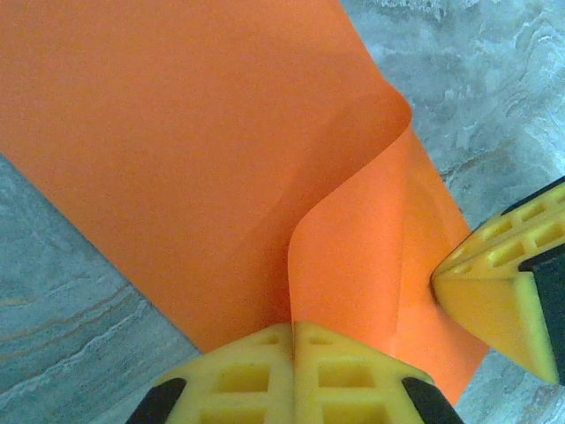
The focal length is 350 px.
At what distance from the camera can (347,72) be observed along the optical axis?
111 mm

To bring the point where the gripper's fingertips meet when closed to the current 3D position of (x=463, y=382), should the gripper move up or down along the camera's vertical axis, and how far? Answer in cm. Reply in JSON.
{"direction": "down", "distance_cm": 3.2}

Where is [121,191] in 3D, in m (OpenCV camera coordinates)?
(-0.040, -0.005, 0.083)

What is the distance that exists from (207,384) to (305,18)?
10.1 cm

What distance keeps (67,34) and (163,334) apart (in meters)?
0.074

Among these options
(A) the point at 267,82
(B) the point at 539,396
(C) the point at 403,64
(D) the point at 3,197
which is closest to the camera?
(D) the point at 3,197

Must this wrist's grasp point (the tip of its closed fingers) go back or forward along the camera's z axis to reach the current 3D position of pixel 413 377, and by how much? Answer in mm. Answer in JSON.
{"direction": "back", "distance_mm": 30}

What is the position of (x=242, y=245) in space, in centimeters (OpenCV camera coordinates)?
(-1.2, 0.9, 9.6)

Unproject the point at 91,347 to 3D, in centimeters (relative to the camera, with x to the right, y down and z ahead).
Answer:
(-4.6, 3.1, 8.0)

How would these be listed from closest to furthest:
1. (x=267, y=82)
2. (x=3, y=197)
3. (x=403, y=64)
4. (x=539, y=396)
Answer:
(x=3, y=197)
(x=267, y=82)
(x=403, y=64)
(x=539, y=396)

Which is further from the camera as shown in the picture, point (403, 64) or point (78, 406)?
point (403, 64)

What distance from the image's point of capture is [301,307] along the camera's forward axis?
4.01 inches

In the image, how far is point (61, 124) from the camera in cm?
7.7

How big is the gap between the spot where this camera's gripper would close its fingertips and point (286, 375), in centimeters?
2.8

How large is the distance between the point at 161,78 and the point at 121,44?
1.1cm

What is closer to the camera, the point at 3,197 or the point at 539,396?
the point at 3,197

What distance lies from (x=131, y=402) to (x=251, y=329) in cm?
3.4

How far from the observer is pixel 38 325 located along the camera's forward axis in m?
0.075

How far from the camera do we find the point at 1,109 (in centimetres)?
7.2

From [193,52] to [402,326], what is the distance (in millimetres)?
109

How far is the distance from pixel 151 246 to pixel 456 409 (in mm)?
131

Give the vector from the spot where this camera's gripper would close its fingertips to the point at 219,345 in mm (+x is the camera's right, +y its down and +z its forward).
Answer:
(-19, 1, 0)

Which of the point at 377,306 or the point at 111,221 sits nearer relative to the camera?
the point at 111,221

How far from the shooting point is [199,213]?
91mm

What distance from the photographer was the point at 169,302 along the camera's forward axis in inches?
3.44

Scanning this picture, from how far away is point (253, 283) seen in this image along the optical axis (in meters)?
0.097

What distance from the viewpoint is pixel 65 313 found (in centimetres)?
7.8
